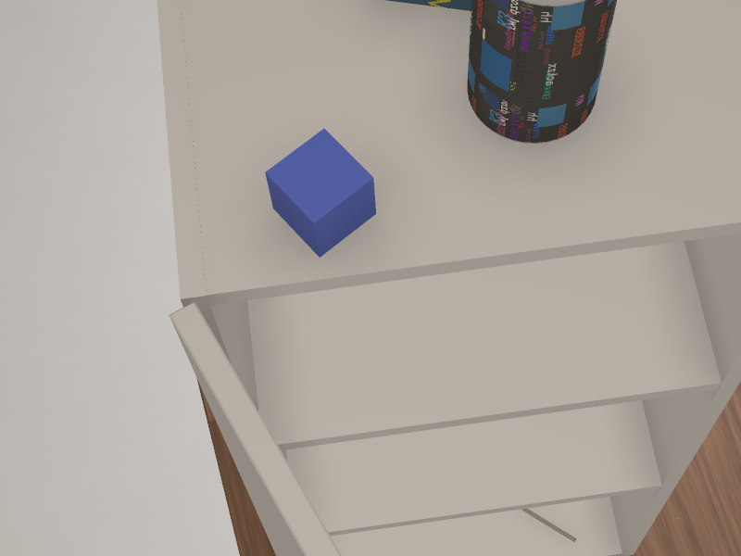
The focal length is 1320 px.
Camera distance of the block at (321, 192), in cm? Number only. 61.6
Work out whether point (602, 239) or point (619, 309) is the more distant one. point (619, 309)
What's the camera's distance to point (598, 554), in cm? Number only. 129.6
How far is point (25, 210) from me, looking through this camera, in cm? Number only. 219.1
